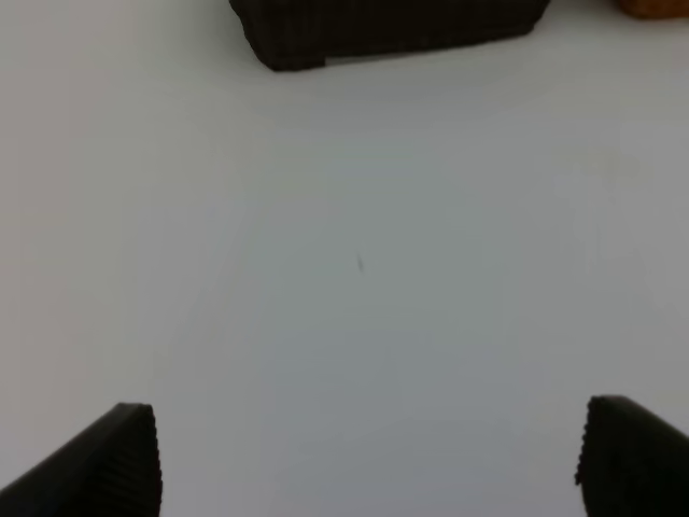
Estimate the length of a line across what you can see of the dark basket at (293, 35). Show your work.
Real size ≈ 22.7 cm
Opposite edges: (245, 35), (521, 35)
Apparent size = 521 - 245 = 276 px
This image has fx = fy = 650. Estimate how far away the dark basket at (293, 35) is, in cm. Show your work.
Distance = focal length * real size / apparent size = 650 * 22.7 / 276 = 53.5 cm
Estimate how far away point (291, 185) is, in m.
0.496
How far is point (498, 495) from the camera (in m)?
0.358
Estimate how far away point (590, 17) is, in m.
0.616
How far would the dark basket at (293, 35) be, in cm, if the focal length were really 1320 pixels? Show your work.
Distance = focal length * real size / apparent size = 1320 * 22.7 / 276 = 108.6 cm
